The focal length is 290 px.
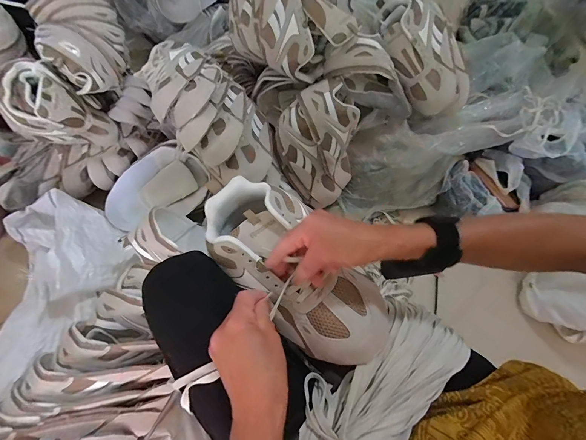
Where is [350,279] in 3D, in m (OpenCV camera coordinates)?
(0.068, 0.070, 0.350)

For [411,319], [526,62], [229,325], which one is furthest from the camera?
[526,62]

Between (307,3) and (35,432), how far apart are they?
2.708ft

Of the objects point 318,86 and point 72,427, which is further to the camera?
point 318,86

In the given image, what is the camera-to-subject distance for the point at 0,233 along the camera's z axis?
0.733 meters

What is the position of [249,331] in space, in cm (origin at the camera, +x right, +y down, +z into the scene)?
(-3.7, 9.5, 25.1)

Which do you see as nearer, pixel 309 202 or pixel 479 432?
pixel 479 432

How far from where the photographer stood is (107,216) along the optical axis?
70.0 cm

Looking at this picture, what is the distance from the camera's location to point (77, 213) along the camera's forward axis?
664mm

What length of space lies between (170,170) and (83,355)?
17.22 inches

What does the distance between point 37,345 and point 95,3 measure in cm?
72.6

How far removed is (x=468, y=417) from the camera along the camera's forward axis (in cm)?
29.1

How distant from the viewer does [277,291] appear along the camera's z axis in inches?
13.15

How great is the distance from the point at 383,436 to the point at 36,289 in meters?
0.728

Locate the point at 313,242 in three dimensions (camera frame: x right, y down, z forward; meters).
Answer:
(0.020, 0.022, 0.290)

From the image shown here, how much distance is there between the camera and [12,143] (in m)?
0.732

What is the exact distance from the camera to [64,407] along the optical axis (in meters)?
0.432

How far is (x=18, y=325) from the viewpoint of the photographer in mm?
578

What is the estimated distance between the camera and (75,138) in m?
0.690

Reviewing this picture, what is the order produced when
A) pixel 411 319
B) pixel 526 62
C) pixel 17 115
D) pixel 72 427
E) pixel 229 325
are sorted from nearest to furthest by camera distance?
pixel 229 325
pixel 411 319
pixel 72 427
pixel 17 115
pixel 526 62

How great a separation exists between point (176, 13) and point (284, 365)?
1028 mm

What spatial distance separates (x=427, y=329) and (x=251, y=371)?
21.6cm
